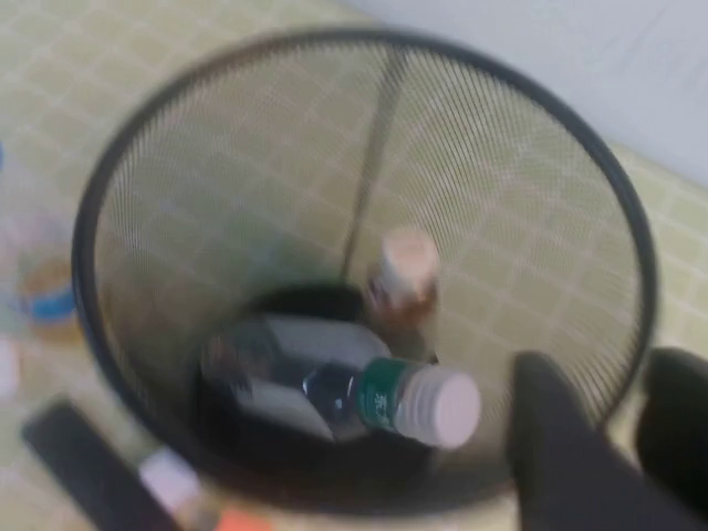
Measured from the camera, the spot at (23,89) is 0.617 meters away.
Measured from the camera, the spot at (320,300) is 0.528 meters away.
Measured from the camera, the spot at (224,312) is 0.520 meters away.
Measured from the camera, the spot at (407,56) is 0.329 meters away.
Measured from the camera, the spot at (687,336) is 0.575 meters away.
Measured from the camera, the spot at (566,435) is 0.087 meters away.
